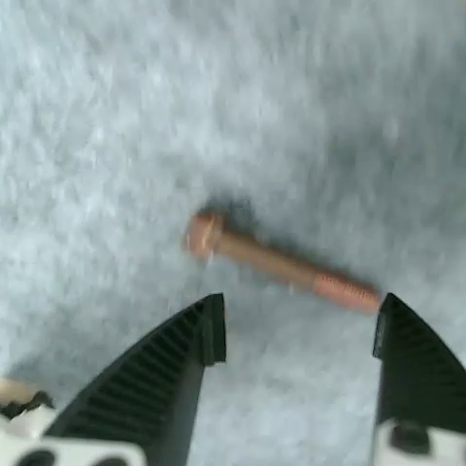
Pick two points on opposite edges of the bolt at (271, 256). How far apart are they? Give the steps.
Physical size ≈ 7.5 cm
Opposite edges: (187, 228), (379, 292)
Size in the image = sqrt((379 - 187)^2 + (292 - 228)^2) = 202 px
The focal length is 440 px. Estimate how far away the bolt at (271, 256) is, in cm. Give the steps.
Distance = focal length * physical size / size in the image = 440 * 7.5 / 202 = 16.3 cm
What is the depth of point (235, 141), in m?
0.139
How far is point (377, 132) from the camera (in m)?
0.131
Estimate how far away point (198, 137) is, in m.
0.140
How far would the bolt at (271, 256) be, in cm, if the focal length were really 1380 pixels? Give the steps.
Distance = focal length * physical size / size in the image = 1380 * 7.5 / 202 = 51.2 cm
